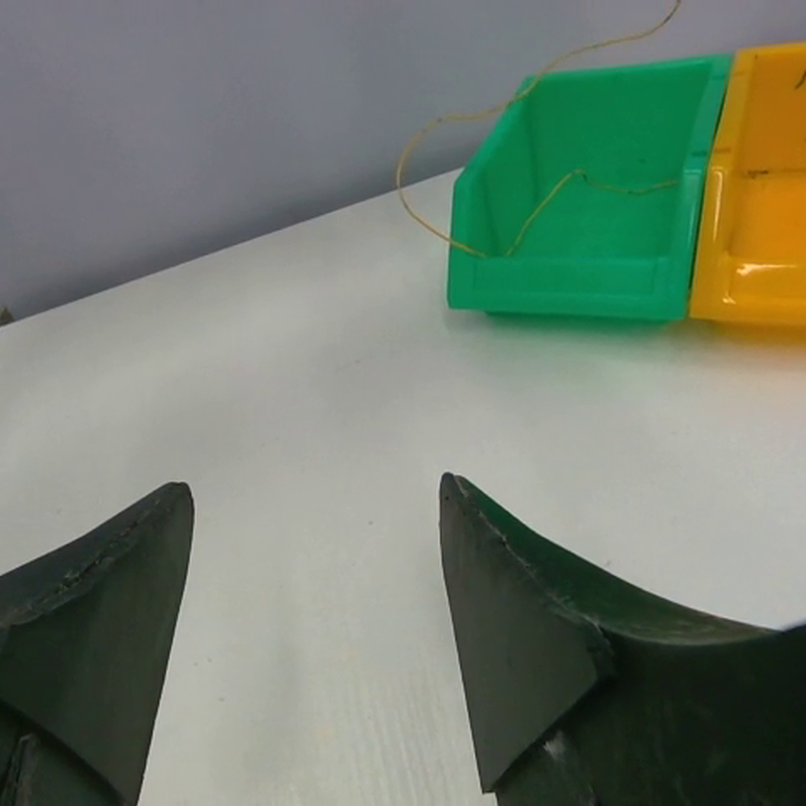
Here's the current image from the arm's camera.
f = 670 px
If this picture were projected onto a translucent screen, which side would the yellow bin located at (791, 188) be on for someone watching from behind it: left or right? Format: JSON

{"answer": "left"}

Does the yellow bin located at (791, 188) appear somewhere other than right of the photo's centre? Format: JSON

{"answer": "no"}

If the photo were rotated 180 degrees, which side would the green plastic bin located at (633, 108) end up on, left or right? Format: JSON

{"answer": "left"}

